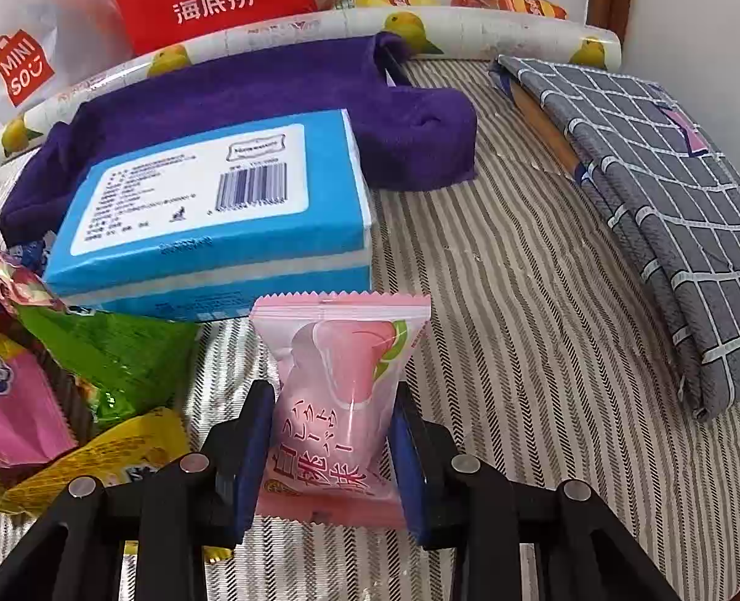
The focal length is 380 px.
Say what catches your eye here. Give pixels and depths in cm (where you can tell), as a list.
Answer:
- purple towel [261, 92]: 31.1 cm
- pink peach candy packet [341, 400]: 9.8 cm
- yellow packet [101, 461]: 10.3 cm
- green packet [120, 357]: 13.0 cm
- white Miniso bag [15, 31]
- blue box [212, 209]: 14.0 cm

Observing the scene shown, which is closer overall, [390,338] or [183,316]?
[390,338]

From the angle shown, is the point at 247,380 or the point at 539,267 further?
the point at 539,267

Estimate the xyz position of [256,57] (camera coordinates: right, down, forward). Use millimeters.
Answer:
(-108, -245, 311)

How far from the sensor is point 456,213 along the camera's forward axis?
0.218 m

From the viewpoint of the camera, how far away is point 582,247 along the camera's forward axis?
20.3 centimetres

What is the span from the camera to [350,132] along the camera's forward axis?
0.547ft

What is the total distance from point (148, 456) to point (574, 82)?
41.3 cm

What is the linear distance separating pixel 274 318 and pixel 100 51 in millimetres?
474

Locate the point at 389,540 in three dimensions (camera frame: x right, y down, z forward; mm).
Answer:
(10, 91, 124)

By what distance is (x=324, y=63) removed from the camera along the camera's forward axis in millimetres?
313

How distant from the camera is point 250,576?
4.46 inches

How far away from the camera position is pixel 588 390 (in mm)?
154

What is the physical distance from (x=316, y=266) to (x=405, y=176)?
100 mm

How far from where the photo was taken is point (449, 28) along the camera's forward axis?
1.046ft

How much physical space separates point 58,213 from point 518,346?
0.294 meters

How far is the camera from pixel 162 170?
0.514ft

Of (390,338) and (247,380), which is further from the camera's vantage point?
(247,380)
